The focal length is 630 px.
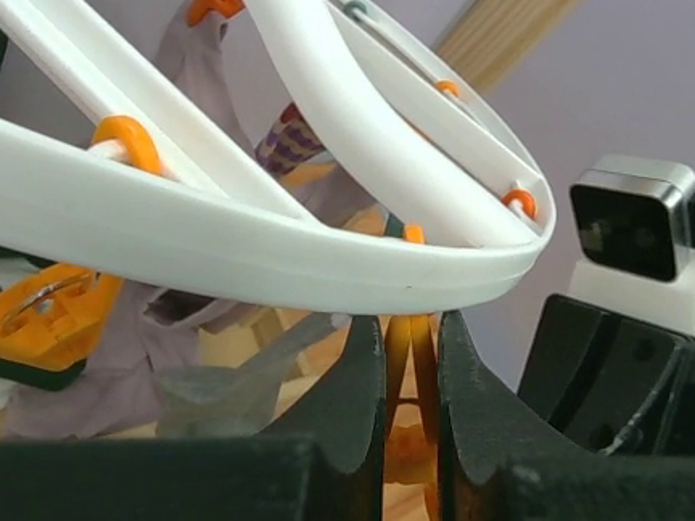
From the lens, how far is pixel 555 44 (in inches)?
28.50

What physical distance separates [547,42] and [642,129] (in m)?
0.16

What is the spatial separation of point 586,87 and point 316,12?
609 millimetres

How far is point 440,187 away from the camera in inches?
6.33

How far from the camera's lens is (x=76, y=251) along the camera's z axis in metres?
0.09

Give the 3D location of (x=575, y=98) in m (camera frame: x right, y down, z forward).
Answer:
(0.270, -0.193, 0.715)

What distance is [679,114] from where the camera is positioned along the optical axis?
2.066 ft

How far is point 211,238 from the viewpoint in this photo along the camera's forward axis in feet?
0.32

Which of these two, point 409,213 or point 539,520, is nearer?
point 539,520

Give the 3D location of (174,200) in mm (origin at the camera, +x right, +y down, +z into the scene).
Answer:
(-24, -9, 92)

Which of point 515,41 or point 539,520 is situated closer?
point 539,520

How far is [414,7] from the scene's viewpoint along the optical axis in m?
0.74

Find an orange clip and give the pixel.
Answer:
(411, 354)

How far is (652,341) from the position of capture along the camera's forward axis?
0.21 m

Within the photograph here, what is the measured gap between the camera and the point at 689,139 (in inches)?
24.66

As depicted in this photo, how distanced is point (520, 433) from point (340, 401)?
26 millimetres

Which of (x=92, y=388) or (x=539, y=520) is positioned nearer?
(x=539, y=520)

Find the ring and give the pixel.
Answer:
(217, 238)

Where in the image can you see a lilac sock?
(201, 61)
